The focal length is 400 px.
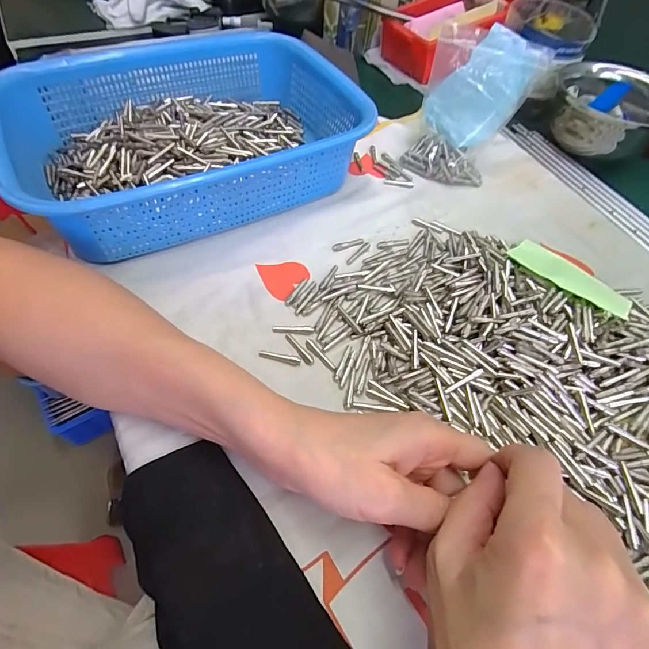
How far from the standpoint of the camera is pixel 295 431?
186 mm

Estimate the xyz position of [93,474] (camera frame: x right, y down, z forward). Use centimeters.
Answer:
(-53.3, 34.7, 91.6)

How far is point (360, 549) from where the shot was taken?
213 millimetres

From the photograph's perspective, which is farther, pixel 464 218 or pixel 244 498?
pixel 464 218

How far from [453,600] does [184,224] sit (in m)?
0.29

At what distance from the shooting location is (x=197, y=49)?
393 millimetres

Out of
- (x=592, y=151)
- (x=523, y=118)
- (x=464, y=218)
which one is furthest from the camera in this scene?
(x=523, y=118)

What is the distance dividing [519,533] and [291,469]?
0.09 meters

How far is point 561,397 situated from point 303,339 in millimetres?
177

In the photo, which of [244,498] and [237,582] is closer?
[237,582]

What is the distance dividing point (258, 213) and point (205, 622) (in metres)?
0.28

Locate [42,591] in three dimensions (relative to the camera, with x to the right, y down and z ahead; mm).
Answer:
(-242, 229, 341)

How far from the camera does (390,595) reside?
0.666 feet

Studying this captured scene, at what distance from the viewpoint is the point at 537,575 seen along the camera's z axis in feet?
0.42

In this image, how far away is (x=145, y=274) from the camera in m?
0.31

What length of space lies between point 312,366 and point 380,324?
0.193 feet

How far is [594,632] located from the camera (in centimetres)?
12.7

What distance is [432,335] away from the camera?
0.914ft

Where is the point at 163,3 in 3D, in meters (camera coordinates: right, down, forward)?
(-0.226, -0.450, 0.555)

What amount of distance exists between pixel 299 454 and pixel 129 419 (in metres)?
0.12

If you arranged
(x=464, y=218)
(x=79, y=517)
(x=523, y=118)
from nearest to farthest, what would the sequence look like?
(x=464, y=218)
(x=523, y=118)
(x=79, y=517)

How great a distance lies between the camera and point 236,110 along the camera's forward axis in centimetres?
41.0

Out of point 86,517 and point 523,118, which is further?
point 86,517
